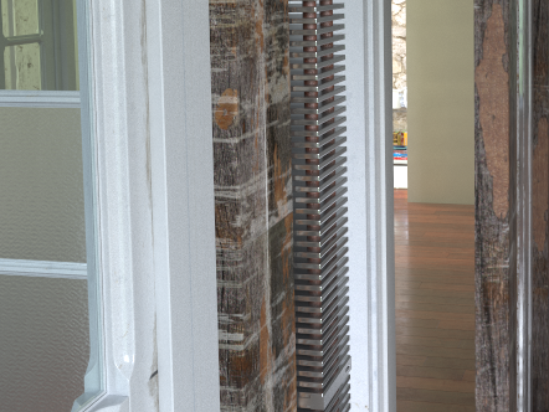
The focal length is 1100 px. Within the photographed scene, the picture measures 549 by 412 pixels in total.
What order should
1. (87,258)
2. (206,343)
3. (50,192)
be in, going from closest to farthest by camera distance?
(50,192)
(87,258)
(206,343)

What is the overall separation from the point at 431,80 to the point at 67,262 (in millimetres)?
8302

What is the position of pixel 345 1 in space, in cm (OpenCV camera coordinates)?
(16, -46, 243)

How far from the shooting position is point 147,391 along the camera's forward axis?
2.61 feet

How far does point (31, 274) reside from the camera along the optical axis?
0.66m

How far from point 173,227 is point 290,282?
0.88 ft

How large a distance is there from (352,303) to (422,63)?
21.2 ft

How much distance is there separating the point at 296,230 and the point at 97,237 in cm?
34

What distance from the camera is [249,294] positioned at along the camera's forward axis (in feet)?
3.05

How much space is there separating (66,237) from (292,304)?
39 cm

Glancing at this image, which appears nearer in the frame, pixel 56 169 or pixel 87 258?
pixel 56 169

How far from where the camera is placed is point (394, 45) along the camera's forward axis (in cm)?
1089

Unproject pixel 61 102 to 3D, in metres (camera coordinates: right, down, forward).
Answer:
(-0.13, -0.06, 0.68)

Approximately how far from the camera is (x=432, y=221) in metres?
8.37

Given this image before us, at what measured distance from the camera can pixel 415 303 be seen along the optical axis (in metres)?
6.37

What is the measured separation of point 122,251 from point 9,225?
131 millimetres

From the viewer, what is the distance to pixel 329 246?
108 centimetres

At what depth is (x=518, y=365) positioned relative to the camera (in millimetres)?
2985

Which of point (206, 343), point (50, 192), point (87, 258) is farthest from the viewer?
point (206, 343)

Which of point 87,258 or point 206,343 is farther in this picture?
point 206,343

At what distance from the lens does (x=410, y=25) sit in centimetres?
877

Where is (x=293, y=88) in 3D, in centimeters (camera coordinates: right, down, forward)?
(2, -11, 102)
